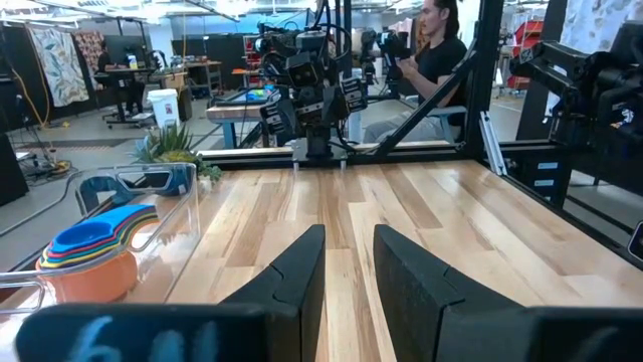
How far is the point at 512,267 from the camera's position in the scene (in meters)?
0.379

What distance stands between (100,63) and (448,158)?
5564mm

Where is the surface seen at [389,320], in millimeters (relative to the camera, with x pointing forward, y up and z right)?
(90, -38, 18)

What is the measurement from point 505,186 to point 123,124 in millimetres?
5875

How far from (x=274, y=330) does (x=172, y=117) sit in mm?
5391

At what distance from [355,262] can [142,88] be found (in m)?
5.611

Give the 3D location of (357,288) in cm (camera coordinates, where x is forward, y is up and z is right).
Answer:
(36.0, -11.6, 3.7)

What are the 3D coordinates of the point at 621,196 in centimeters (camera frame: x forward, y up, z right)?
(243.9, -9.7, 225.6)

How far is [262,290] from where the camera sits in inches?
2.46

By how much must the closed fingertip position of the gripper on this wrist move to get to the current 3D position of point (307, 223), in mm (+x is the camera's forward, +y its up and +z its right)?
(393, -42, -35)

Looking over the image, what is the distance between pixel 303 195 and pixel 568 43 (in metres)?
3.287

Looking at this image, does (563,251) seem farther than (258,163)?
No

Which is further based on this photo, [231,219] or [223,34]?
[223,34]

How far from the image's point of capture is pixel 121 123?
16.760 ft

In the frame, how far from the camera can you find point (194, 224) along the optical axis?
1.689 feet

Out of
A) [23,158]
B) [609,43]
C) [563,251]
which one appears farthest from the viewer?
[23,158]

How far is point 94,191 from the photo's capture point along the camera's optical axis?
1.964ft

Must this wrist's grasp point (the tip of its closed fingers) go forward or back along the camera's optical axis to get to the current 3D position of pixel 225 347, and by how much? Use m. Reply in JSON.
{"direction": "back", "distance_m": 0.073}

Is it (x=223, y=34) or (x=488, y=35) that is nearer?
(x=488, y=35)

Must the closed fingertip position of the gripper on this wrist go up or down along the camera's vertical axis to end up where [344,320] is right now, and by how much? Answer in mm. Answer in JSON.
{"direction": "down", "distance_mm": 114}

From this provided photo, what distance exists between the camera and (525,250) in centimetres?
41.0

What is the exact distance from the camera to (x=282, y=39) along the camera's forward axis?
62.1 cm

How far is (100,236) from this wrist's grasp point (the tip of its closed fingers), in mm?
336

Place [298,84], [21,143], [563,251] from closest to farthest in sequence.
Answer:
[563,251] → [298,84] → [21,143]

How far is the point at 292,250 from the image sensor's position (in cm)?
8.3

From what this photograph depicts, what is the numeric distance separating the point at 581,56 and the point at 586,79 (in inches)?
2.48

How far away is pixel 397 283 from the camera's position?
0.083 meters
